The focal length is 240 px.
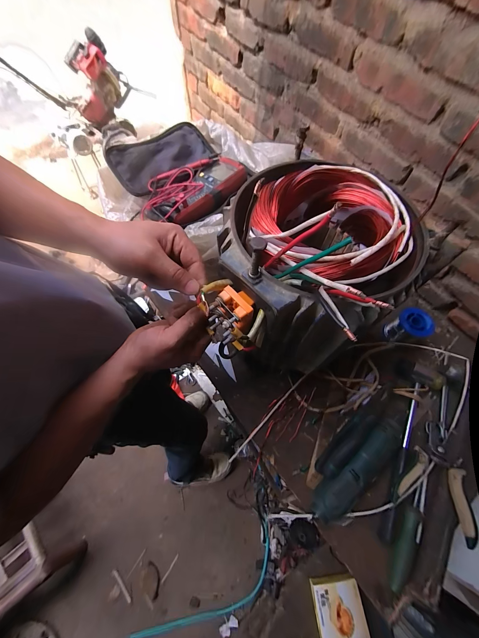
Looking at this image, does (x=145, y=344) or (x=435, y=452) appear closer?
(x=145, y=344)

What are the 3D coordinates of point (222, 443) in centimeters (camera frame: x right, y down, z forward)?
(-8.2, 60.6, 114.7)

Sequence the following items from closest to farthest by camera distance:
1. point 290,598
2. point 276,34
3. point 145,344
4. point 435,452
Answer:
point 145,344 < point 435,452 < point 276,34 < point 290,598

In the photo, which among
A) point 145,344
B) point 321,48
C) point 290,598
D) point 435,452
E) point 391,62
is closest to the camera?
point 145,344

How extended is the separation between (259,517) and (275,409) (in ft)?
3.04

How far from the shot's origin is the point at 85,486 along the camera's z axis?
1143 mm

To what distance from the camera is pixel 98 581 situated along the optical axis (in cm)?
90.7

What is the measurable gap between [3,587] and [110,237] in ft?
4.13

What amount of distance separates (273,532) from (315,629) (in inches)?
11.69

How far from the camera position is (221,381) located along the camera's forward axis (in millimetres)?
459

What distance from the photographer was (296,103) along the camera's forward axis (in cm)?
76.9

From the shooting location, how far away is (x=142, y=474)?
1142mm

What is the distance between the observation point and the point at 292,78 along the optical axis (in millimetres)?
744

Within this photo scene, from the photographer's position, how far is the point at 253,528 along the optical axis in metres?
1.02

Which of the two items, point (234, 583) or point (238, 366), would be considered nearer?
point (238, 366)

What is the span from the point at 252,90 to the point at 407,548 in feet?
4.32

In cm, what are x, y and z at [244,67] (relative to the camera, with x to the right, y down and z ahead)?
(1.7, -91.2, 89.3)

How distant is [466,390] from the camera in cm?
42.4

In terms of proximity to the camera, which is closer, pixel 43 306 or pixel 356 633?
pixel 43 306

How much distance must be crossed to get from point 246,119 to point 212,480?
1.55 metres

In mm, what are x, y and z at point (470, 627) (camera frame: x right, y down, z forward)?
(680, 914, 681)

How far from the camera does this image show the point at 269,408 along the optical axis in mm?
430

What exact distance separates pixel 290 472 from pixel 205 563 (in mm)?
967
